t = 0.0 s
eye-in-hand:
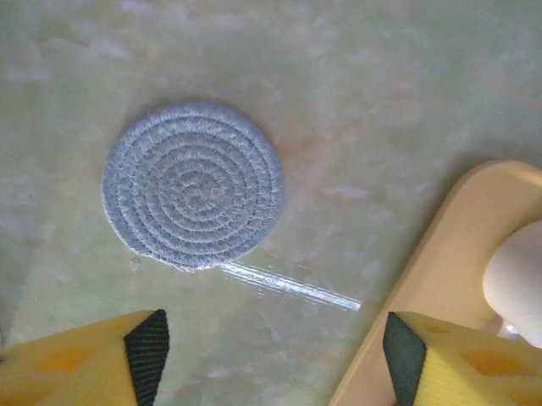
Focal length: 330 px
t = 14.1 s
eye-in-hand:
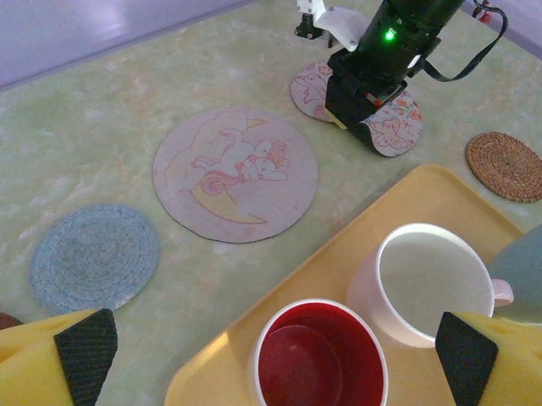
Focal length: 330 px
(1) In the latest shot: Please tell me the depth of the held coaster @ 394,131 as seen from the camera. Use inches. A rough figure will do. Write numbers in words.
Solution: seventeen inches
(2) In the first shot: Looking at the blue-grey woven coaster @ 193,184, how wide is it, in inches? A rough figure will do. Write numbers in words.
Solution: four inches
